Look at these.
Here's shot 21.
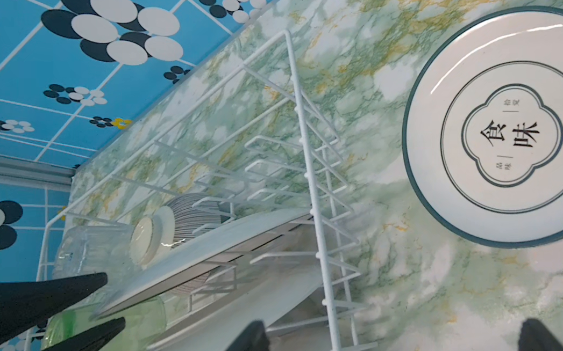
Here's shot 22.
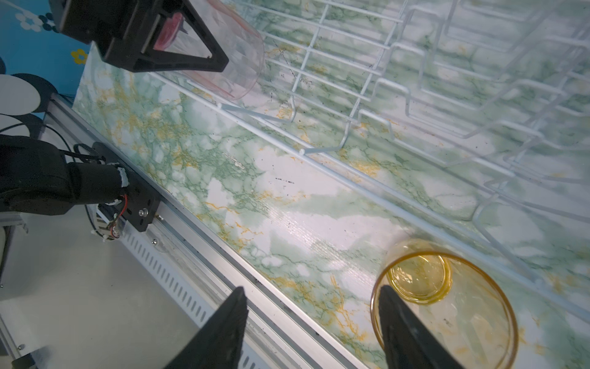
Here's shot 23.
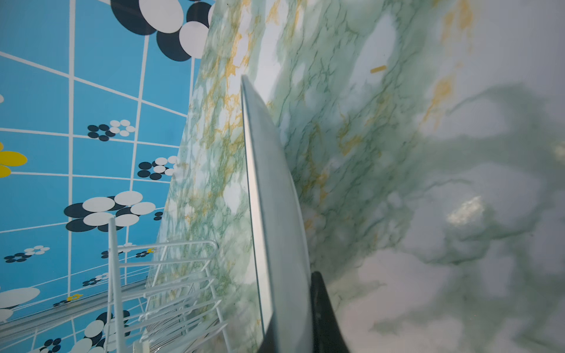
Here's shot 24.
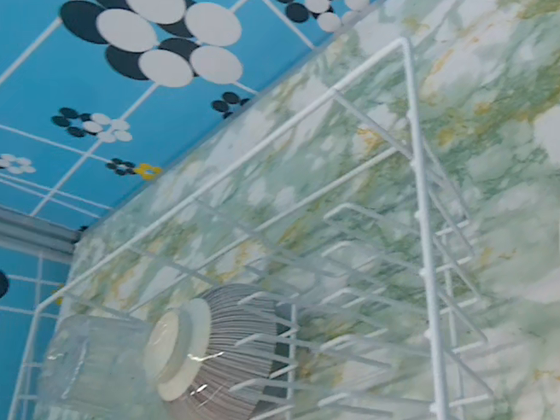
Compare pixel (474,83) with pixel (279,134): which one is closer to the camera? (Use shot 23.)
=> Going with pixel (474,83).
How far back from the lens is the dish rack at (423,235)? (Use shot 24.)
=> 9.1 in or so.
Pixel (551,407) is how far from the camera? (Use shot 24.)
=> 10.8 in or so.
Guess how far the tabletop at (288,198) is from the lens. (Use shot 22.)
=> Close to 10.6 in.
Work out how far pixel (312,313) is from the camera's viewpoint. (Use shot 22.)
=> Roughly 10.0 in.
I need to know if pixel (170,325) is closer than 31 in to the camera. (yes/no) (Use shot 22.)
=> Yes
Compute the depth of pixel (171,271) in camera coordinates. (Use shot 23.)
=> Somewhere near 18.9 in.
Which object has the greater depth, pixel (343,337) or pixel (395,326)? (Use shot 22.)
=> Pixel (343,337), it's more distant.
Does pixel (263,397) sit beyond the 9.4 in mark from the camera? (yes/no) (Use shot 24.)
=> Yes
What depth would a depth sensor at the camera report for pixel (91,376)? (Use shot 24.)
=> The depth is 20.0 in.
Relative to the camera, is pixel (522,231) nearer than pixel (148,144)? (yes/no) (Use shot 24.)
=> Yes
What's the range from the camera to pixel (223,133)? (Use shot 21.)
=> Close to 22.0 in.
